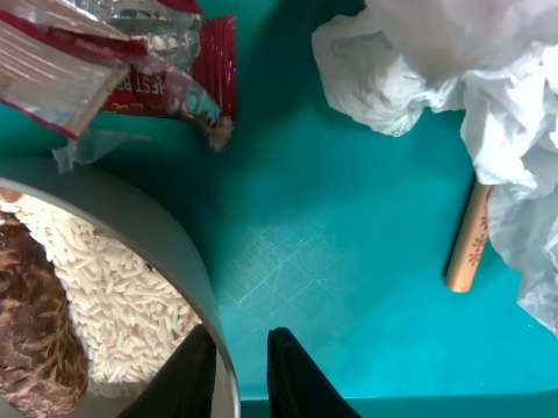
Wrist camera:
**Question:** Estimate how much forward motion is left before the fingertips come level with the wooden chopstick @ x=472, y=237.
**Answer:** Around 3.0 cm.

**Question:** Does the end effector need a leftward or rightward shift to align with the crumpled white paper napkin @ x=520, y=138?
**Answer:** Right.

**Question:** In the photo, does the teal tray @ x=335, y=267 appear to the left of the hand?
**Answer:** No.

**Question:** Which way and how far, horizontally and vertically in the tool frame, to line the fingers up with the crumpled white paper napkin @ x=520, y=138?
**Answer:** Right by 6.3 cm, then up by 5.0 cm.

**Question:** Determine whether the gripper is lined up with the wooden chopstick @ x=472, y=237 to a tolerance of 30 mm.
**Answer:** No.

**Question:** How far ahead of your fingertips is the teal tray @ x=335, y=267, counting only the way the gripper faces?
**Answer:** Around 3.5 cm.

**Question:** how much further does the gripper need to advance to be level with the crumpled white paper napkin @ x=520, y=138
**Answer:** Around 1.2 cm.

